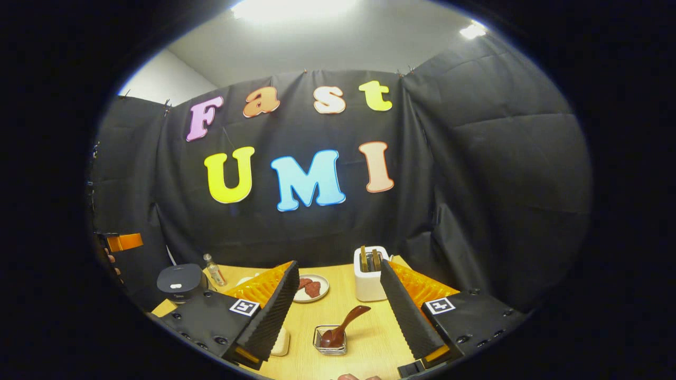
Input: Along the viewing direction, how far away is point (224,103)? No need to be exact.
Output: About 77 cm
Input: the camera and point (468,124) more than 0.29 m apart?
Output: Yes
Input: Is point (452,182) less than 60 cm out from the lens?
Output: No
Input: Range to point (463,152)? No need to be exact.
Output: About 68 cm
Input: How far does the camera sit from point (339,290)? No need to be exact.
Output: About 58 cm
